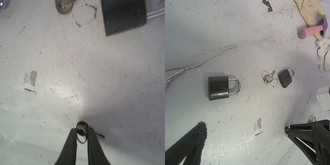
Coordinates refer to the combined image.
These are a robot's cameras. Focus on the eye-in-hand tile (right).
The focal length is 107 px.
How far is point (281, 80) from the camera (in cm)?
24.4
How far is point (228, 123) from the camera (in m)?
0.174
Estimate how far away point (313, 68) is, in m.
0.341
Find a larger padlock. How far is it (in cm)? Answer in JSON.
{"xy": [218, 88], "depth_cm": 15.8}
